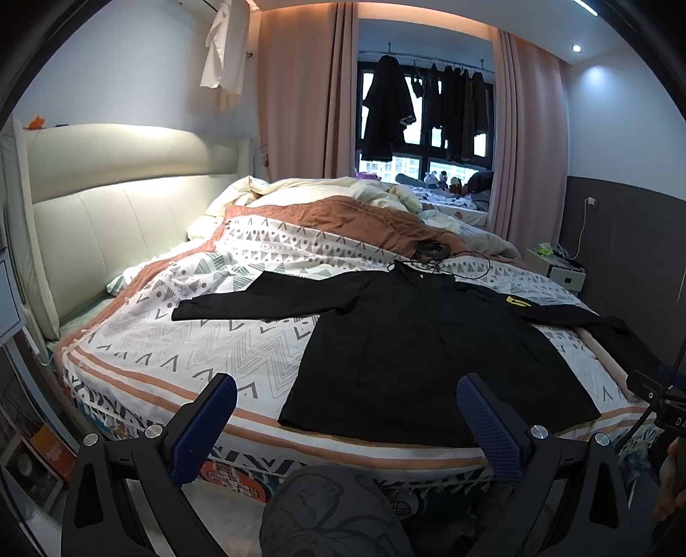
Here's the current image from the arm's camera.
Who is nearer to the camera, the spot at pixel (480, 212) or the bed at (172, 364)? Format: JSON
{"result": "bed at (172, 364)"}

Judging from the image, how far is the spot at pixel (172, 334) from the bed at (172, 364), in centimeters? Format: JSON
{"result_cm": 16.0}

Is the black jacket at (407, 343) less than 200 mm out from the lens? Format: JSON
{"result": false}

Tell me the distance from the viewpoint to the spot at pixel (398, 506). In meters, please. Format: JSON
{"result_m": 0.383}

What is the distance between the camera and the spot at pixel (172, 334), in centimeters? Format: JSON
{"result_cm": 52.1}

